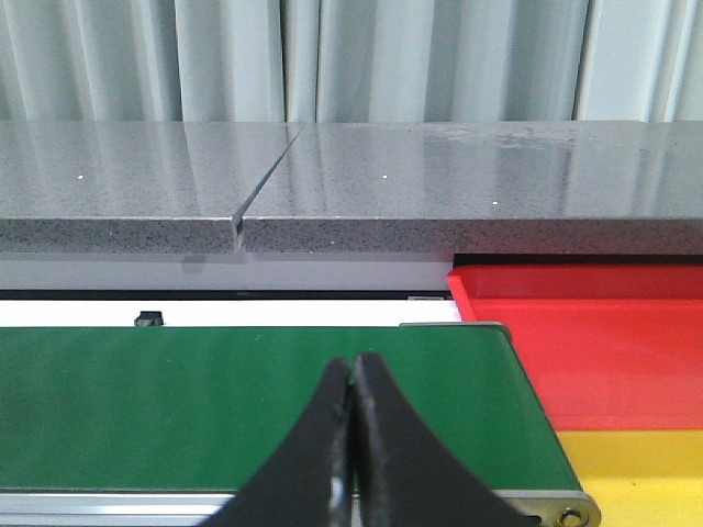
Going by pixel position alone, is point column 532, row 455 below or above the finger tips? Below.
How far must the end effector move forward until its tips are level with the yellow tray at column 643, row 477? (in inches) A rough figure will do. Roughly 7 inches.
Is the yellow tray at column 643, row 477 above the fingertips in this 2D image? No.
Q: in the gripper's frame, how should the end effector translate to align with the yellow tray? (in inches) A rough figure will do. 7 inches to the right; 7 inches down.
